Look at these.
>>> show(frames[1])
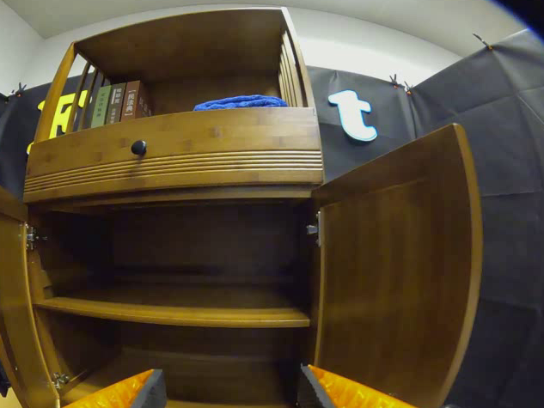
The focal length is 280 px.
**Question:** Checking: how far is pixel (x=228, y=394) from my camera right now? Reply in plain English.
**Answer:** Approximately 53.9 centimeters.

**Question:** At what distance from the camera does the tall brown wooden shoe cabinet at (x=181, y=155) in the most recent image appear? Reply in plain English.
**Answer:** 41.5 centimeters or so.

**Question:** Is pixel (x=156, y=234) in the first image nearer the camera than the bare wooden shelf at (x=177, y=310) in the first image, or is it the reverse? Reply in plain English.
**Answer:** The bare wooden shelf at (x=177, y=310) in the first image is in front.

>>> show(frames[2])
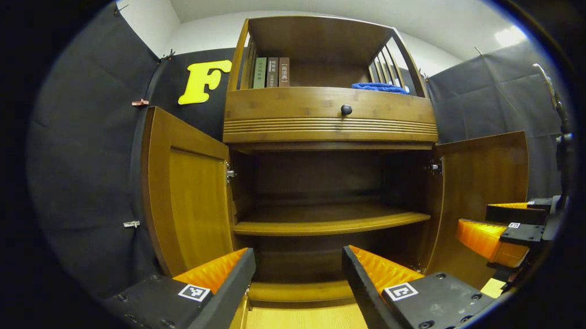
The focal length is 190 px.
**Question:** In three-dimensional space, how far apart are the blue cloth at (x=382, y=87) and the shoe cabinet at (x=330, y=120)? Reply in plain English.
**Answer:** 27.5 centimeters

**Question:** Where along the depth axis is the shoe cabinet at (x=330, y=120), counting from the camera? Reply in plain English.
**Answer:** I'd estimate 40.8 centimeters.

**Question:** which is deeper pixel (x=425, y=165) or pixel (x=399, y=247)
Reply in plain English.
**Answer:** I think pixel (x=399, y=247).

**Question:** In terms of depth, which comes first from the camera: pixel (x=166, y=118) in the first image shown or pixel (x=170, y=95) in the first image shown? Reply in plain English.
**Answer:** Pixel (x=166, y=118) in the first image shown is closer.

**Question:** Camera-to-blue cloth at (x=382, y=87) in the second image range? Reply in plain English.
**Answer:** The blue cloth at (x=382, y=87) in the second image sits about 49.4 centimeters away.

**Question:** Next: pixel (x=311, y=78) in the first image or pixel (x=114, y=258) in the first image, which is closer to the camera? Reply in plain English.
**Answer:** It looks like pixel (x=114, y=258) in the first image is nearer.

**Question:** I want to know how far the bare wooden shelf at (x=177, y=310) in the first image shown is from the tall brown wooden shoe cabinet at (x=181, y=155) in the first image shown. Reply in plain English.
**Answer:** I get 31.5 centimeters.

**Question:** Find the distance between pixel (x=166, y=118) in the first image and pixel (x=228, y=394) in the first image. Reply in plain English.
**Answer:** roughly 73.3 centimeters

